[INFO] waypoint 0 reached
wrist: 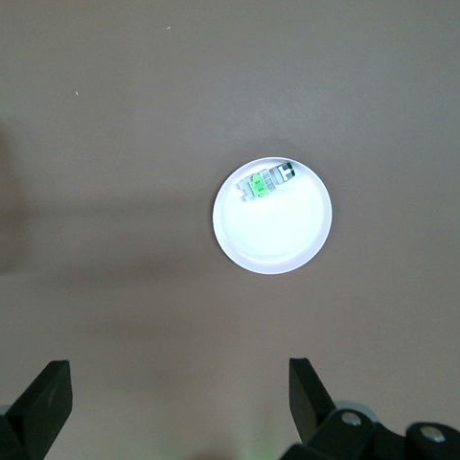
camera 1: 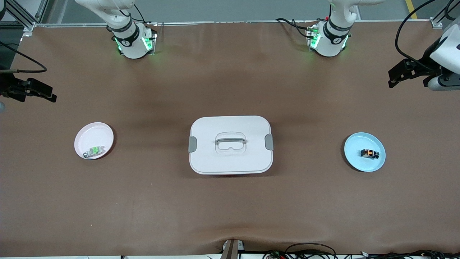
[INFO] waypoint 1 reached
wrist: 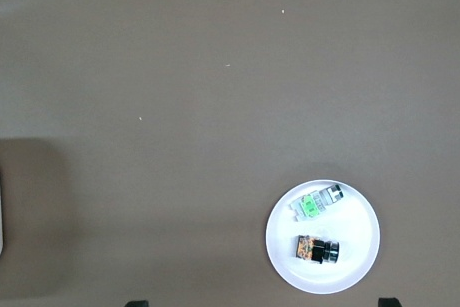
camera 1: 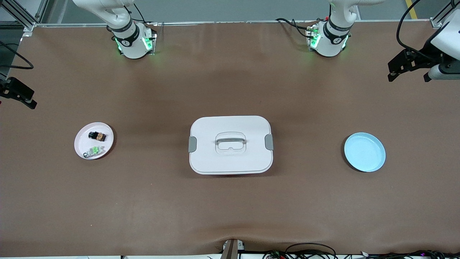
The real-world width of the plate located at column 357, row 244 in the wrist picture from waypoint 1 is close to 187 mm.
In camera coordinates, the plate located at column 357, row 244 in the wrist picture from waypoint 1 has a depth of 639 mm.
